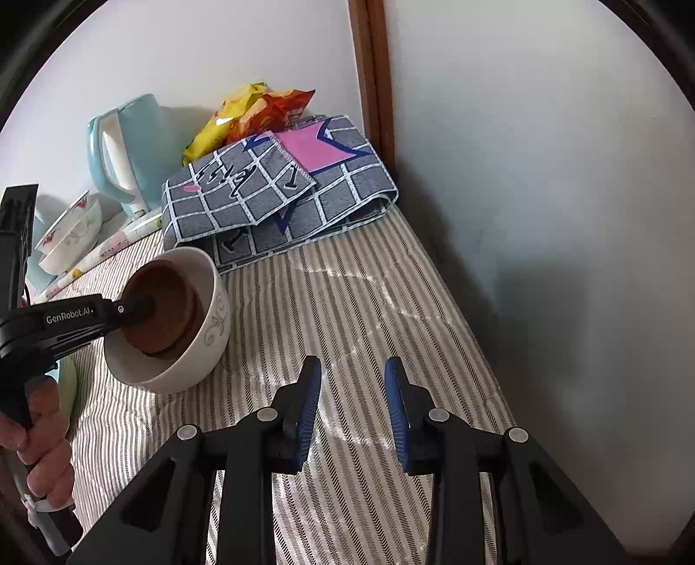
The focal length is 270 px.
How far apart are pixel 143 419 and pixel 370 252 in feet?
0.871

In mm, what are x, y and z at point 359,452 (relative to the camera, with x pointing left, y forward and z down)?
(-4, 151, 100)

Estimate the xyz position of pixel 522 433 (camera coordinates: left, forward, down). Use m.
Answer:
(-0.053, 0.063, 0.043)

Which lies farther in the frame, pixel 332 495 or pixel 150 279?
pixel 150 279

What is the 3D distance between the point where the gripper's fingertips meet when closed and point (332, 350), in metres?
0.067

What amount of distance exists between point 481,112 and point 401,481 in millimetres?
351

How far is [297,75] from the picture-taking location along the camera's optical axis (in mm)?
370

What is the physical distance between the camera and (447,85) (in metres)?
0.249

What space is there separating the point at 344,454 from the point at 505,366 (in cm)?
30.3

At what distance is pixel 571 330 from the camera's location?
0.200m

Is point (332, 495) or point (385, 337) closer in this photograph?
point (332, 495)

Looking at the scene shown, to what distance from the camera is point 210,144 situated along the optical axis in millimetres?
330

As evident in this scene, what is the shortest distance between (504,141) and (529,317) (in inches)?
7.97

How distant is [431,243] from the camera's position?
1.631 ft

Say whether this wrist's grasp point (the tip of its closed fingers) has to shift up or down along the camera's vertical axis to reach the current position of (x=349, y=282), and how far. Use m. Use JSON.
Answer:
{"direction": "up", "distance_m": 0.048}

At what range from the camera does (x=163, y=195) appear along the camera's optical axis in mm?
258

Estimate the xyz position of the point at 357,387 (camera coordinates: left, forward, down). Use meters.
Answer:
(-0.003, 0.177, 0.062)

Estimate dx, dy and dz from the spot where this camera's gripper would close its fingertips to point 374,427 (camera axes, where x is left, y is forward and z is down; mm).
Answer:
(-13, 30, 49)

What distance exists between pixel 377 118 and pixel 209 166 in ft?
1.155

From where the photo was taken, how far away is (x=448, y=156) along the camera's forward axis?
331 millimetres

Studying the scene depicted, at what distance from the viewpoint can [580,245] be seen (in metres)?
0.166

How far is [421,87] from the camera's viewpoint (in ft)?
0.993

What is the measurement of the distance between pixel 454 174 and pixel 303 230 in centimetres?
23.5

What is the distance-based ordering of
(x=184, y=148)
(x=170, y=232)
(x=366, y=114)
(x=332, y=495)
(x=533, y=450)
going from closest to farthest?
1. (x=533, y=450)
2. (x=332, y=495)
3. (x=170, y=232)
4. (x=184, y=148)
5. (x=366, y=114)

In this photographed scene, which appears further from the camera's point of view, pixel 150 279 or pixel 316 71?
pixel 316 71

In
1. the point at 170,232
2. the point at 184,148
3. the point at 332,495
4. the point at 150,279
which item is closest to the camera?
the point at 332,495

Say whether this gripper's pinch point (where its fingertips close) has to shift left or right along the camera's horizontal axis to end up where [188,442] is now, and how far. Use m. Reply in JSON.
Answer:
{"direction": "left", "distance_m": 0.049}
